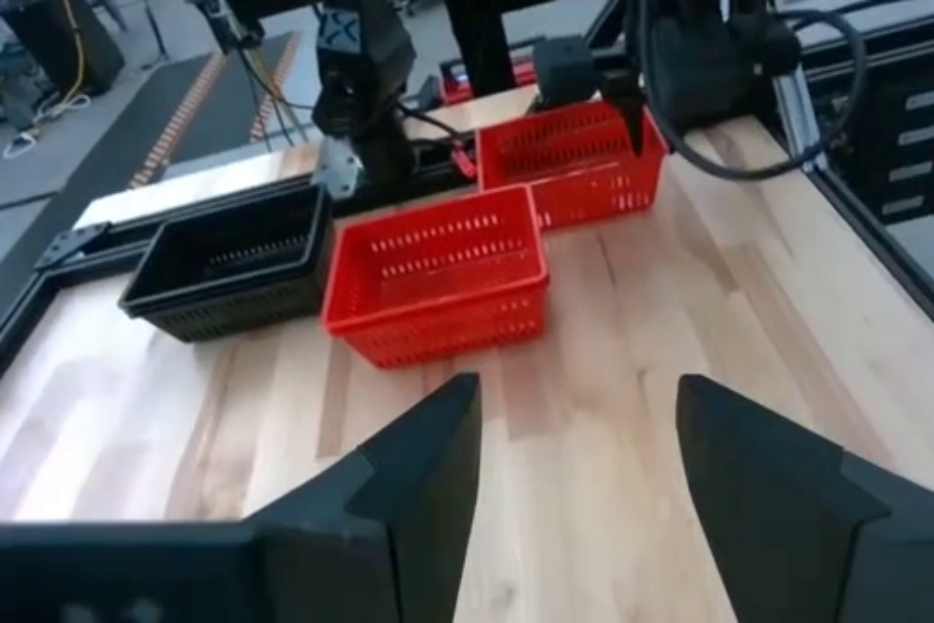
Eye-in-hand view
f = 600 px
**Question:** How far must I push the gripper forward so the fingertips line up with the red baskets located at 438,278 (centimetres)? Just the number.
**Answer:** 36.9

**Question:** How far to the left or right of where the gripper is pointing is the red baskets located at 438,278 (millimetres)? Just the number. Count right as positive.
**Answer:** -83

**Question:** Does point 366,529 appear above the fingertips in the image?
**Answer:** no

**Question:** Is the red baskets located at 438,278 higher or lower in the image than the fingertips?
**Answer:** higher

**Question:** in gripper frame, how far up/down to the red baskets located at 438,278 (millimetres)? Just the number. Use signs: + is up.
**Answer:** -100

